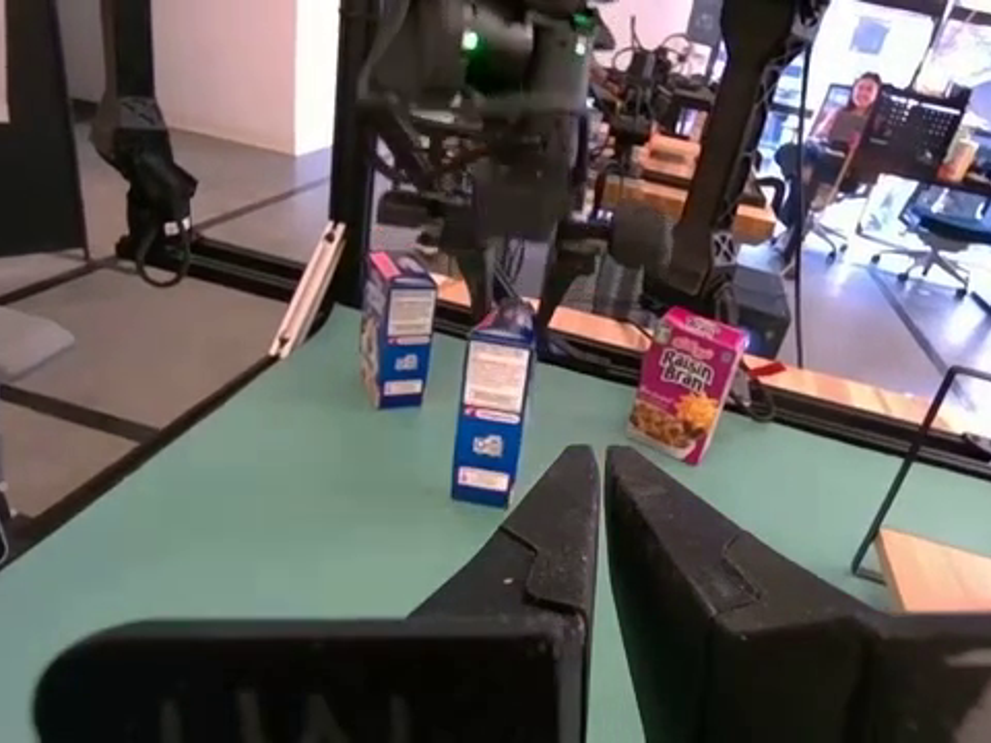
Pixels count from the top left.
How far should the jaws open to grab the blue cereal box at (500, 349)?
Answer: Best guess: 43 mm.
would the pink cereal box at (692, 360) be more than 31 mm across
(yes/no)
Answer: Yes
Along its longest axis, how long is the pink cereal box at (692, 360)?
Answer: Maybe 124 mm.
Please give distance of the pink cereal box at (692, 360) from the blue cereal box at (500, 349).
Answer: Best guess: 206 mm.
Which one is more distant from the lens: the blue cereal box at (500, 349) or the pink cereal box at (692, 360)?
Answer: The pink cereal box is further.
